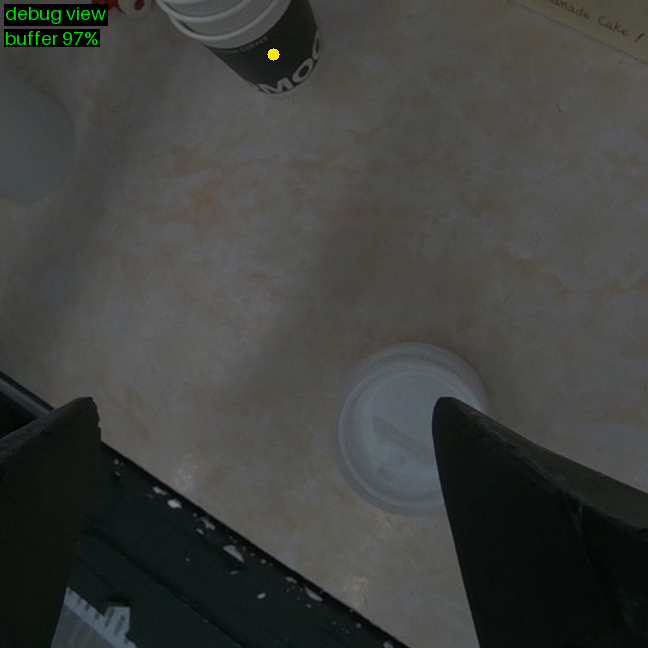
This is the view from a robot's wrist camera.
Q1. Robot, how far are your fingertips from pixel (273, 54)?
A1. 32.1 cm

